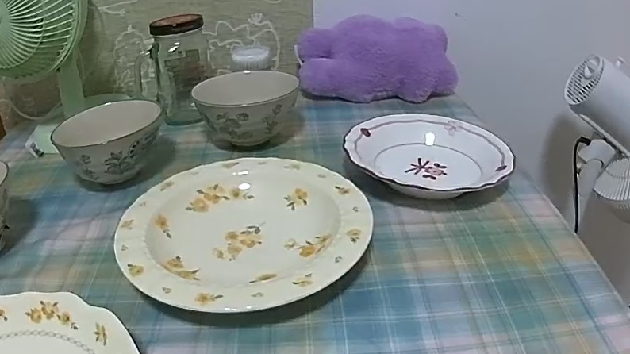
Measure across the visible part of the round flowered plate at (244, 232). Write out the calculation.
True size ≈ 20.1 cm
Edge pixels: (114, 253), (373, 218)
Apparent size = √((373 - 114)² + (253 - 218)²) = 261 px
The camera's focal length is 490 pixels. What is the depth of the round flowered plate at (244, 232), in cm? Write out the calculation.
Distance from the camera = focal length · true size / apparent size = 490 · 20.1 / 261 = 37.7 cm
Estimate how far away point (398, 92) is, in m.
0.667
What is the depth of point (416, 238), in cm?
40.9
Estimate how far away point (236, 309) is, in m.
0.303
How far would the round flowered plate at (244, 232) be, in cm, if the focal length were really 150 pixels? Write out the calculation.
Distance from the camera = focal length · true size / apparent size = 150 · 20.1 / 261 = 11.6 cm
